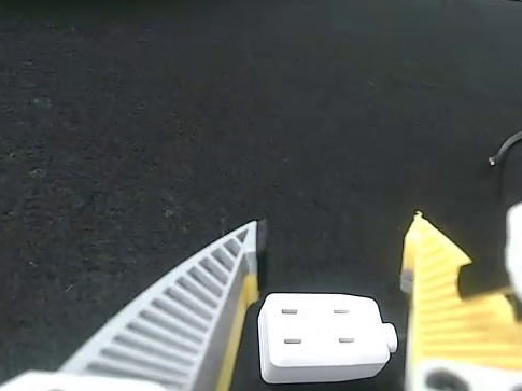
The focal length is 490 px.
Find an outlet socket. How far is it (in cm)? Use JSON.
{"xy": [326, 337], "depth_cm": 18.8}
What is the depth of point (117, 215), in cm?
22.6
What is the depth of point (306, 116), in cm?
31.0
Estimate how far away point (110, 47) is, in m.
0.309
